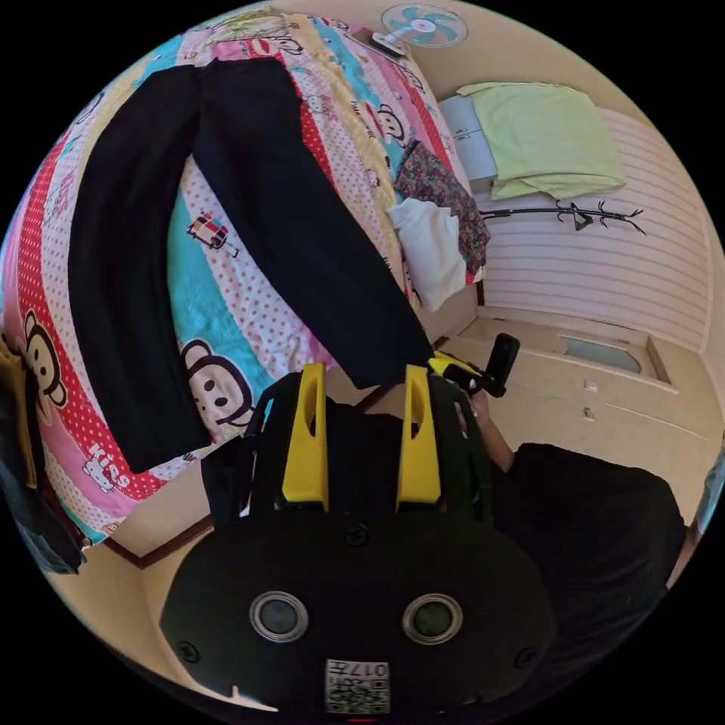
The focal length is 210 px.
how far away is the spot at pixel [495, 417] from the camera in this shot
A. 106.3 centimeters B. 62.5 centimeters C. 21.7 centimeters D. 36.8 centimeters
A.
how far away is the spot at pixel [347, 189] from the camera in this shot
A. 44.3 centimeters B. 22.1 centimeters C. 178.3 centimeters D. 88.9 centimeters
A.
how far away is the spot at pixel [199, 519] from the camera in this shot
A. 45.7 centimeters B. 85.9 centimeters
B.
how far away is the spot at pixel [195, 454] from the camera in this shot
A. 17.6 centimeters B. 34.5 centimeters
B.
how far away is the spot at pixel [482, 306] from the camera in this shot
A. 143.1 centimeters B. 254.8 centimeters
B.
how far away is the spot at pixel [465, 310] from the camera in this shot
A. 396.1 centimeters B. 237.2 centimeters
B.
